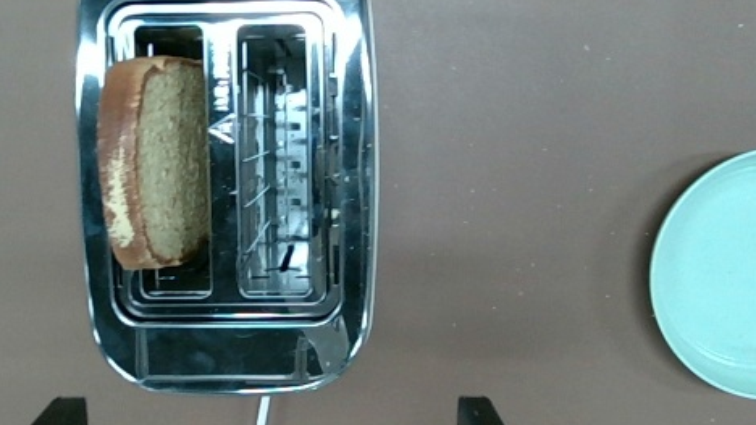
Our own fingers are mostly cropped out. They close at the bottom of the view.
If I wanted my jaws lined up with the bread slice, how far would I slide sideways? Left by 7 cm
wrist camera vertical offset from the tool axis to the bread slice Up by 8 cm
Quick check: fingertips to the bread slice, along the approach axis, how far? 14 cm
